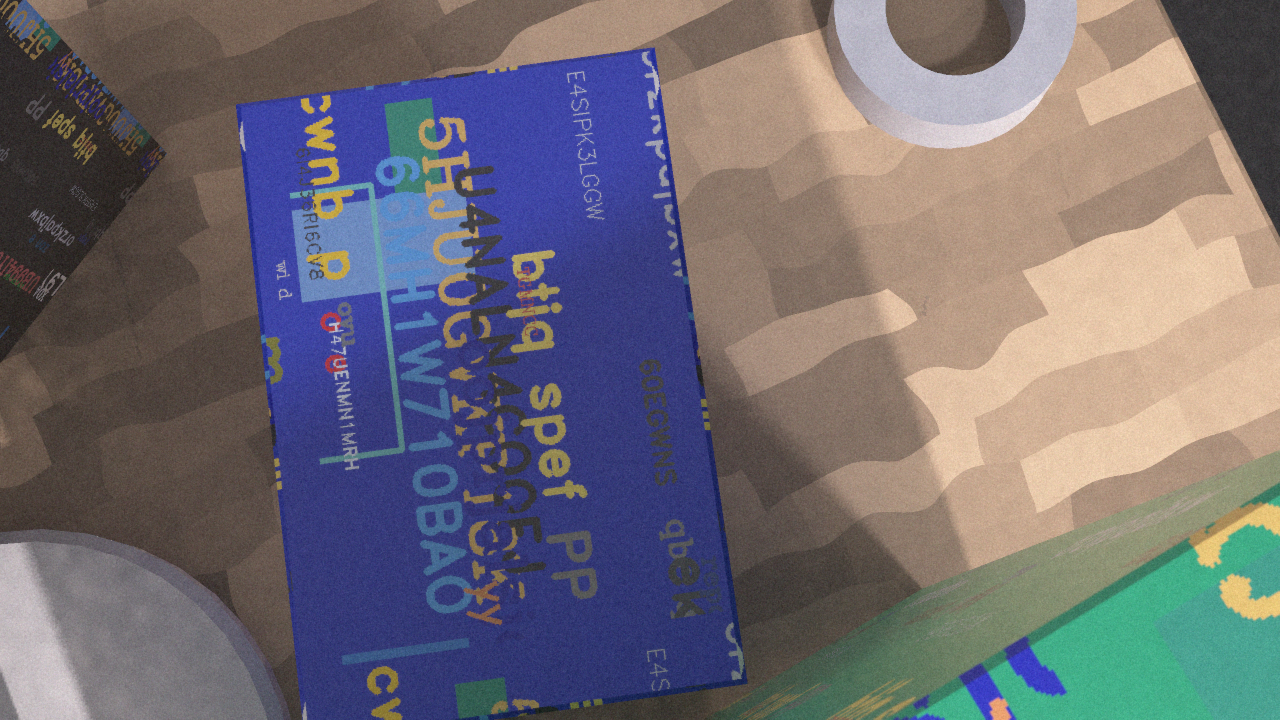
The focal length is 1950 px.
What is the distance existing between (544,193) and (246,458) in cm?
19.5

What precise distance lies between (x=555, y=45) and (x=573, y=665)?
0.23 meters

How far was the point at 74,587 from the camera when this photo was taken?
0.43 m

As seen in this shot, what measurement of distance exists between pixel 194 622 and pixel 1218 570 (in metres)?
0.32

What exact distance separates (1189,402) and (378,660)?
247 mm

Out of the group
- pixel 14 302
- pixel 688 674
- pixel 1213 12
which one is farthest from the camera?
pixel 1213 12

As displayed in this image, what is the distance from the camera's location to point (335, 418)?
0.889ft

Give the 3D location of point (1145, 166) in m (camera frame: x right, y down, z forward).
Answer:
(0.119, -0.045, 0.459)

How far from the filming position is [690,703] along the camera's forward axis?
0.44 metres

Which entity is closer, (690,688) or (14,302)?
(690,688)

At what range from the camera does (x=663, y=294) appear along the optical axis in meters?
0.27

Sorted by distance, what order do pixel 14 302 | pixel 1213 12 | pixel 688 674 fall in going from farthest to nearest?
pixel 1213 12
pixel 14 302
pixel 688 674

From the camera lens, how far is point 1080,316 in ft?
1.49

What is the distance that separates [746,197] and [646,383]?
7.60 inches

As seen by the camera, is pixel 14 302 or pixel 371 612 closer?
pixel 371 612

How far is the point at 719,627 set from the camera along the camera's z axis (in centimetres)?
26.6

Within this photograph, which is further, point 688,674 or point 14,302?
point 14,302

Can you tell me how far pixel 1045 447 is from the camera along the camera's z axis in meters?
0.45

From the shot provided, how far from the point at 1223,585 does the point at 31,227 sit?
0.33 meters

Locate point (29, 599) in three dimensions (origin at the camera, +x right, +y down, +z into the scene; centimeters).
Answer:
(-13.5, 5.3, 43.0)

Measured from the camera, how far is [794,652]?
0.44m

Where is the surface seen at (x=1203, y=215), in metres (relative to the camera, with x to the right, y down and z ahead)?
(0.132, -0.034, 0.456)

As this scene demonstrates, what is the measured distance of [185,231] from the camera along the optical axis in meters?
0.46
